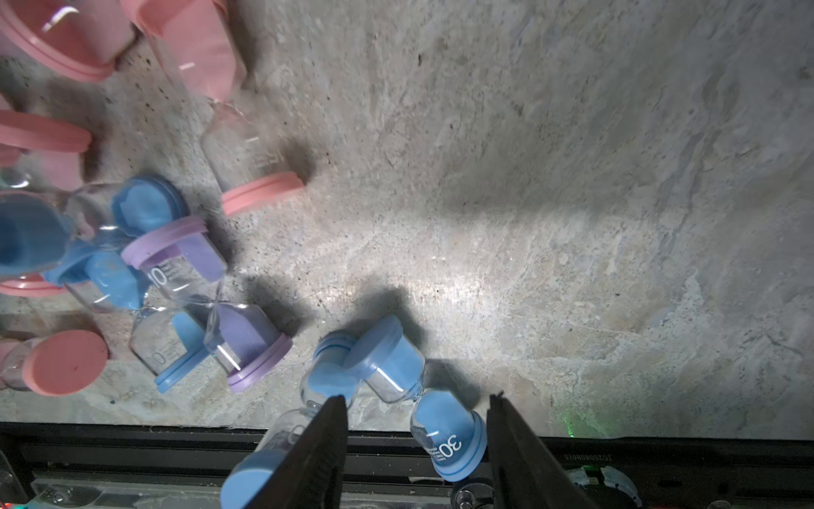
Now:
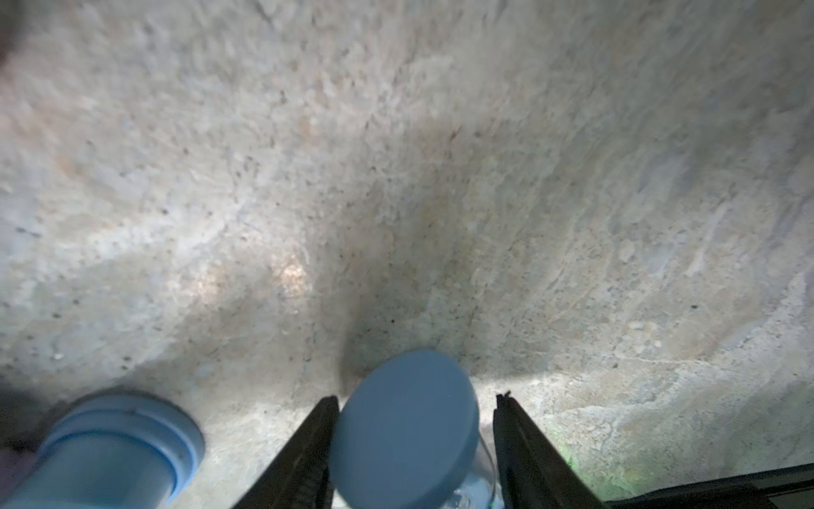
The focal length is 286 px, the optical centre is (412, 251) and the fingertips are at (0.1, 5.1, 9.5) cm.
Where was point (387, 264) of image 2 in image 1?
[435, 261]
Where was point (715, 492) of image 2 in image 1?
[677, 447]
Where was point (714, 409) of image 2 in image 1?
[656, 373]
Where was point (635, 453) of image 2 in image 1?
[600, 400]
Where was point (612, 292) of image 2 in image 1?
[559, 282]
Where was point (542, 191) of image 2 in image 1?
[510, 227]
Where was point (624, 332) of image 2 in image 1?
[572, 307]
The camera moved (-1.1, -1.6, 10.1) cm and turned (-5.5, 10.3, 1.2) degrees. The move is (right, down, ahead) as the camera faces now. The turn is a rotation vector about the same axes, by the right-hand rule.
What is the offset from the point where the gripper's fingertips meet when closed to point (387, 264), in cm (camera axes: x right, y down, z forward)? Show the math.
Same point in image 1: (435, 261)
Lens distortion: small
Corrected for the turn = (435, 261) rotated by (5.5, -10.3, -1.2) degrees = (383, 233)
Parallax in y = 233 - 264 = -31 px
Pixels from centre = 233 - 251 = -18 px
Depth = (focal length * move down - pixels from centre * move ahead) / parallax = (286 * (-1.6) - (-18) * 10.1) / (-31) = (-457.6 - (-181.8)) / (-31) = -275.8 / (-31) = 8.9 cm
Right of the camera = (x - centre x) * depth / focal length = (387 - 412) * 8.9 / 286 = -0.8 cm
Down from the camera = (y - centre y) * depth / focal length = (264 - 251) * 8.9 / 286 = 0.4 cm
Offset = (right, down, depth) - fingertips = (-0.8, 0.4, 8.9) - (0.1, 5.1, 9.5) = (-0.9, -4.7, -0.6) cm
Between the fingers? no
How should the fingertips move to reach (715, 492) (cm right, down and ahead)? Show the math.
Same point in image 1: (677, 447)
Lens distortion: small
Corrected for the turn = (677, 447) rotated by (5.5, -10.3, -1.2) degrees = (587, 384)
Parallax in x = 587 - 715 = -128 px
Pixels from centre = 587 - 412 = 175 px
Depth = (focal length * move right - pixels from centre * move ahead) / parallax = (286 * (-1.1) - 175 * 10.1) / (-128) = (-314.6 - 1767.5) / (-128) = -2082.1 / (-128) = 16.3 cm
Right of the camera ≈ 17.3 cm
Down from the camera ≈ 12.9 cm
Offset = (right, down, depth) - fingertips = (17.3, 12.9, 16.3) - (0.1, 5.1, 9.5) = (17.2, 7.8, 6.8) cm
Between the fingers? no
